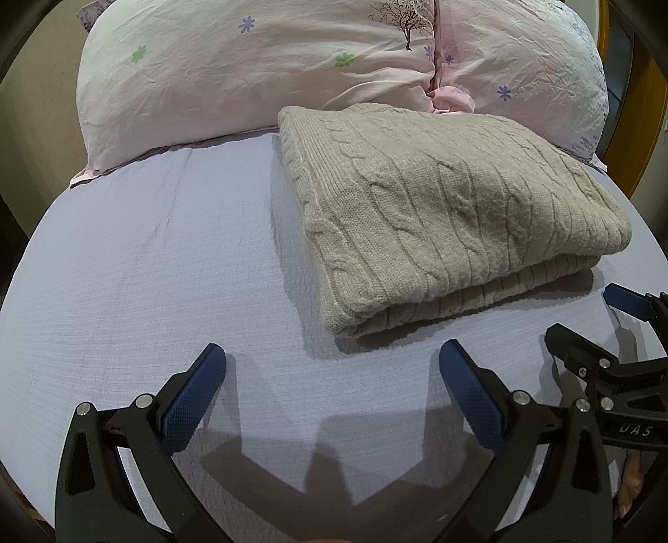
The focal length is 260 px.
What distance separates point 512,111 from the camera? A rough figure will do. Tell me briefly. Depth: 25 cm.
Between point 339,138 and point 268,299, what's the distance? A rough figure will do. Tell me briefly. About 10 cm, straight-line.
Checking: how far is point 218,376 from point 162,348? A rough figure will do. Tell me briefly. Close to 5 cm.
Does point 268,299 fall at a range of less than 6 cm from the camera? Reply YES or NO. NO
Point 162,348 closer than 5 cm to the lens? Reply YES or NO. NO
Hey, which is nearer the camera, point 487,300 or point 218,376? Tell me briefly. It's point 218,376.
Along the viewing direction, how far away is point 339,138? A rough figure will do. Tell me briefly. 13 cm.
